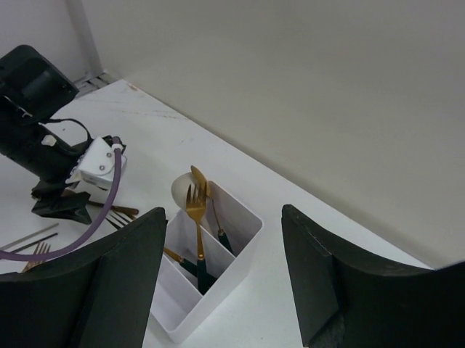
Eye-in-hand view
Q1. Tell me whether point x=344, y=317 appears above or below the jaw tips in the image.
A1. In the image, point x=344, y=317 is below the jaw tips.

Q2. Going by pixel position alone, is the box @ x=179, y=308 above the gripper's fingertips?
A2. No.

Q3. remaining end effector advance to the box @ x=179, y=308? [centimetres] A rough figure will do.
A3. Approx. 3 centimetres.

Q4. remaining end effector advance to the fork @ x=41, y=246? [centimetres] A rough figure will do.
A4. Approx. 11 centimetres.

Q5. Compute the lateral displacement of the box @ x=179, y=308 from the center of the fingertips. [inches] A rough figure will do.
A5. I'd say 3 inches to the left.

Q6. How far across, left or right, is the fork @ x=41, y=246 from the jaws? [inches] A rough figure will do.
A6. Looks like 11 inches to the left.

